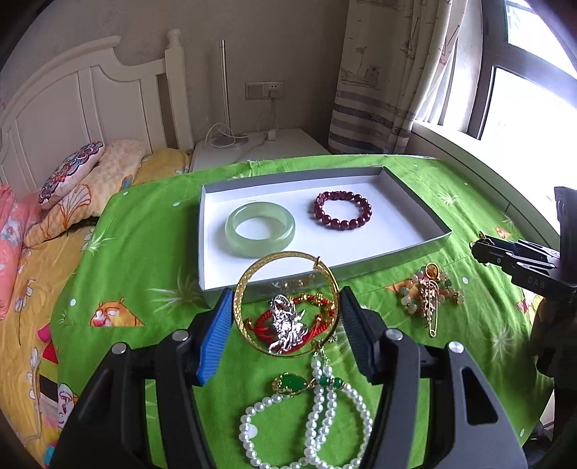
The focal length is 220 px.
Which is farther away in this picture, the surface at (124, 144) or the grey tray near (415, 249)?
The surface at (124, 144).

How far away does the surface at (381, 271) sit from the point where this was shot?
222 millimeters.

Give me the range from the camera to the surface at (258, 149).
799 millimeters.

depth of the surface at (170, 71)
615 millimeters.

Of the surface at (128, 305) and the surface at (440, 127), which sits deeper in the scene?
The surface at (440, 127).

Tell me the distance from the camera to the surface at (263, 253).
226 millimeters.

